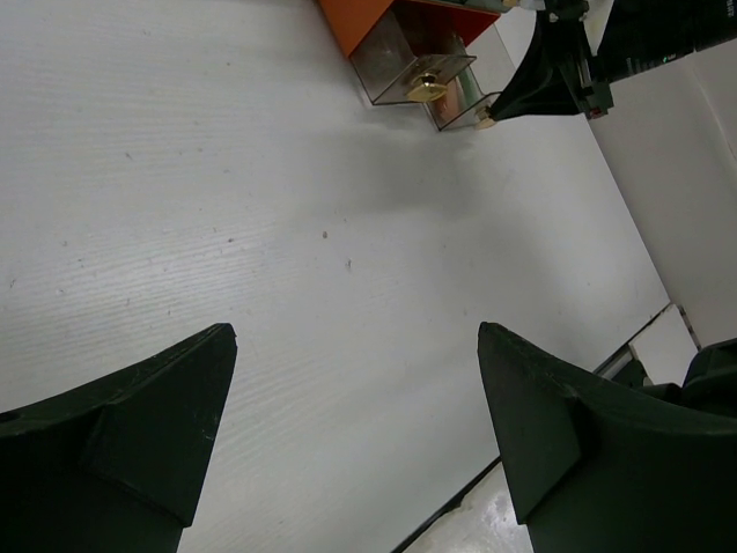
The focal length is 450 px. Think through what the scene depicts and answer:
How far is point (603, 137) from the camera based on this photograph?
2.294ft

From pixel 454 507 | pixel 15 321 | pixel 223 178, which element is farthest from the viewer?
pixel 454 507

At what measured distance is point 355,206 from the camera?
1.152 feet

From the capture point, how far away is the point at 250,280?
278 millimetres

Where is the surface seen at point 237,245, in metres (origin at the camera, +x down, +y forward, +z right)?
(-0.019, 0.280, -0.081)

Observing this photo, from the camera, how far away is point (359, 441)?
286 mm

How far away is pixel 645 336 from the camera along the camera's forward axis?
57.7 centimetres

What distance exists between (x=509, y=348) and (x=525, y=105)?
34.5cm

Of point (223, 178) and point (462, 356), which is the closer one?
point (223, 178)

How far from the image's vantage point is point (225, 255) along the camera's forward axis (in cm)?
27.4

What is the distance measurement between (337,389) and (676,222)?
616 mm

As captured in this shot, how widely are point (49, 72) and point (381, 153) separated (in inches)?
9.21

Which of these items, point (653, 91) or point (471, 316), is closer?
point (471, 316)

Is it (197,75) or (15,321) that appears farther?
(197,75)

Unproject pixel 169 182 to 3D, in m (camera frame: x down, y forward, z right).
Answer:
(-0.056, 0.268, -0.118)

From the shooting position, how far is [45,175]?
230mm

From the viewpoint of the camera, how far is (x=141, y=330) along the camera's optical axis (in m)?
0.232

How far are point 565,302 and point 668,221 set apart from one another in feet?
1.009

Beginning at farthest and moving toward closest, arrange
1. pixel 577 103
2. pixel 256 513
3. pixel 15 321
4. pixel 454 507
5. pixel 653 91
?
pixel 653 91 > pixel 577 103 > pixel 454 507 > pixel 256 513 > pixel 15 321

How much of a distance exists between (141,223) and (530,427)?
22.9cm

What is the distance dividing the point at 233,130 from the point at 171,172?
5.8 cm

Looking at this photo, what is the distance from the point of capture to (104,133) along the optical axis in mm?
255

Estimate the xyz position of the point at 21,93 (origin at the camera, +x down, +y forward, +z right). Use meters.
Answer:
(-0.095, 0.236, -0.181)
